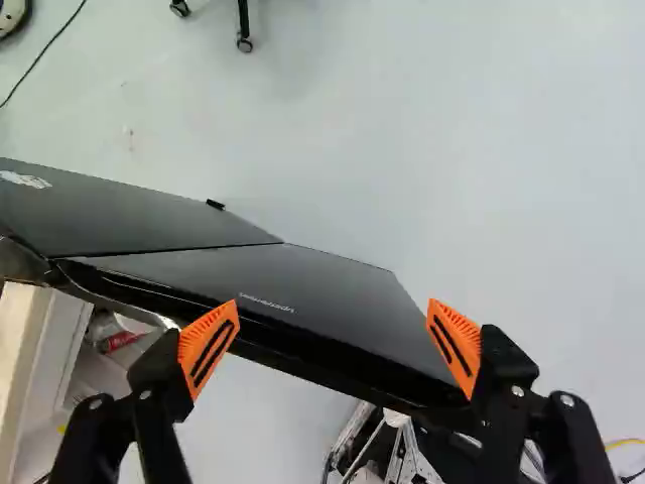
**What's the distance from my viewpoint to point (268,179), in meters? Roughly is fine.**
1.06 m

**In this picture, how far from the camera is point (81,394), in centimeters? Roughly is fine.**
53 cm

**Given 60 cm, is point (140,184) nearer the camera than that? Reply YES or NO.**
NO

